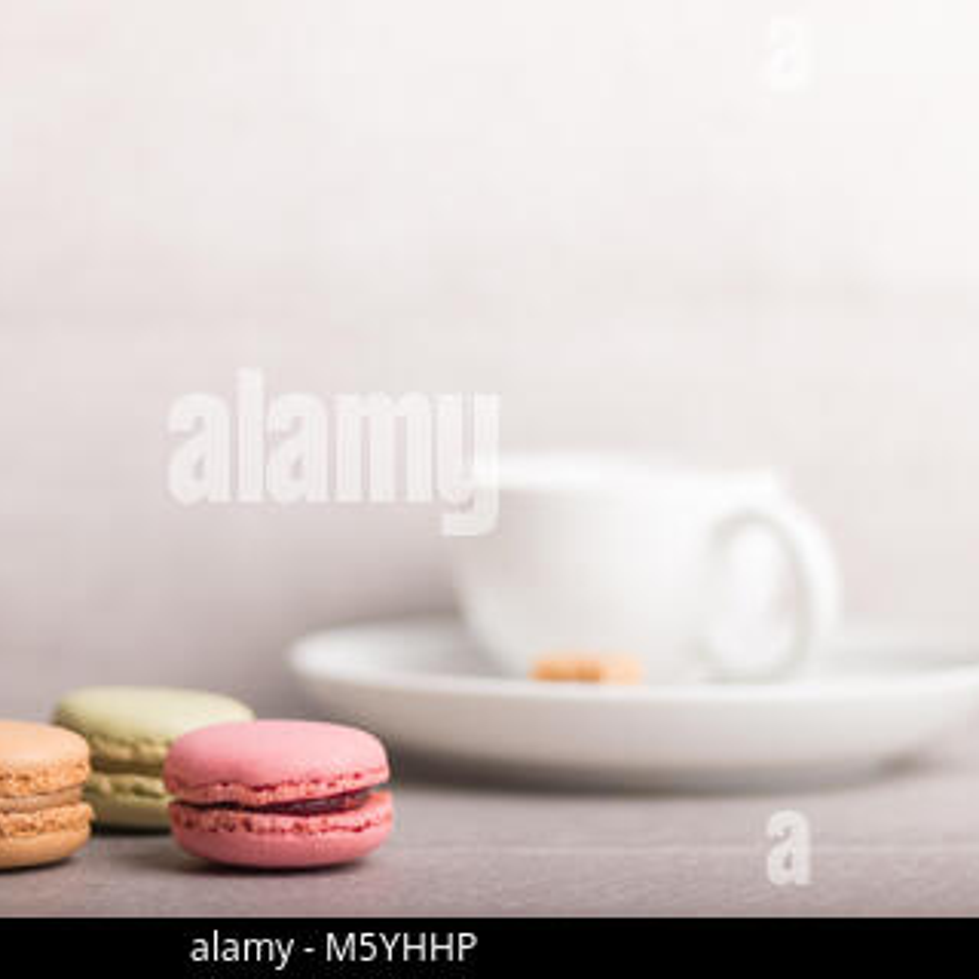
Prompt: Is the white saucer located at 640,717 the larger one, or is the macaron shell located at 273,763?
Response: white saucer

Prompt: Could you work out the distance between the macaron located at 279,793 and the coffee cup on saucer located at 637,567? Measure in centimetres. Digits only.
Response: 14.6

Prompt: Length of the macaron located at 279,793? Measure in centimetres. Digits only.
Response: 4.4

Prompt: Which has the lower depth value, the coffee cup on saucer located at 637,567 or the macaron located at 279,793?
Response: macaron

